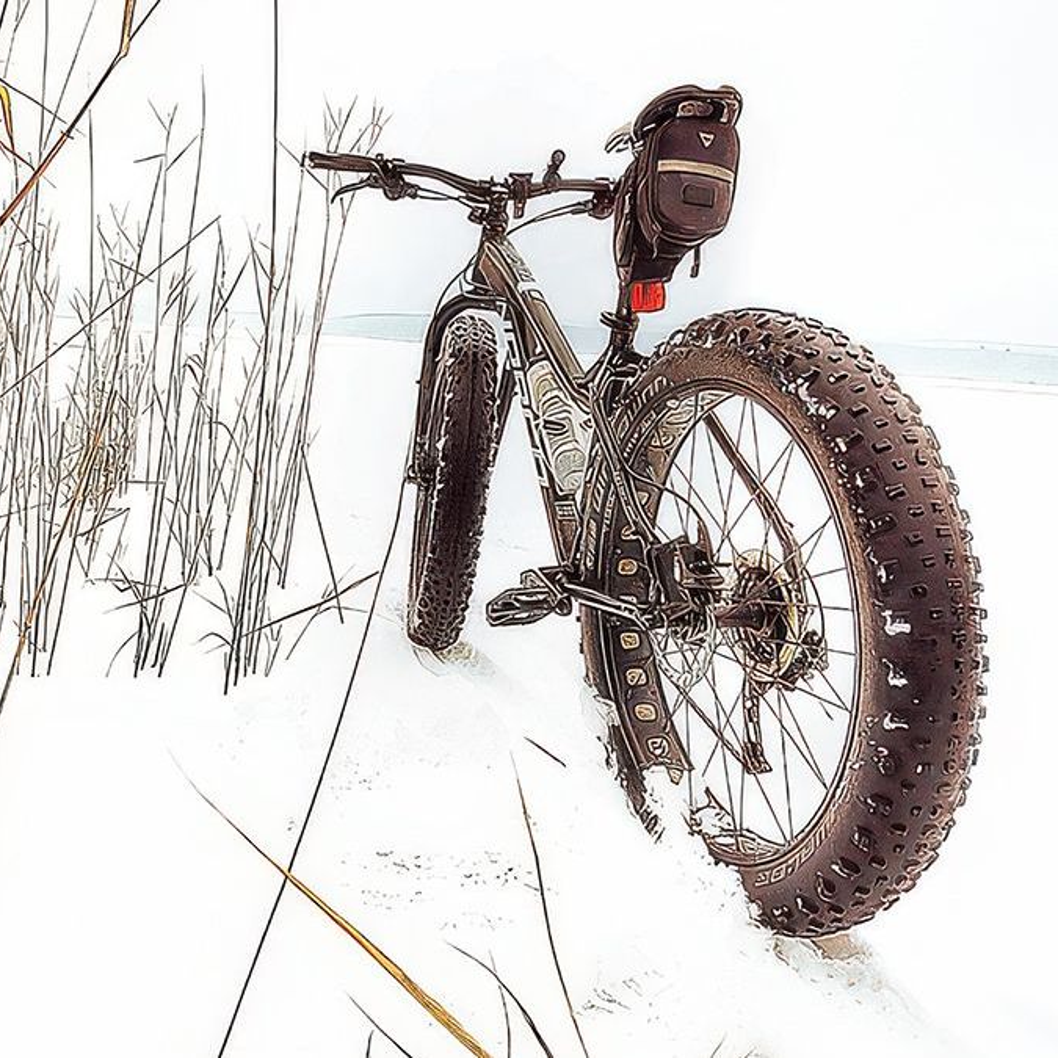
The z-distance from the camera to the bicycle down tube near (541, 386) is 1.87m.
